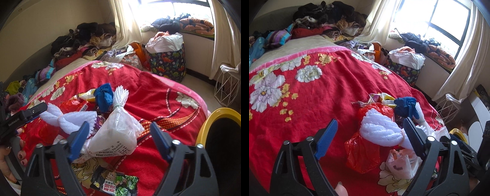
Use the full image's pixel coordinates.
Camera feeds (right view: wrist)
<question>Please tell me the depth of the white printed bag at 401,164 as seen from the camera.</question>
<answer>4.4 in.</answer>
<question>How far is pixel 416,54 from the white printed bag at 401,164?</question>
<answer>50.1 in.</answer>
<question>distance camera the red flowered blanket at 312,96</question>
<answer>8.3 in.</answer>
<question>Quick sanity check: the blue glove at 405,107 more than 20 in out from the camera? Write 1 for yes and 0 for no.</question>
<answer>0</answer>
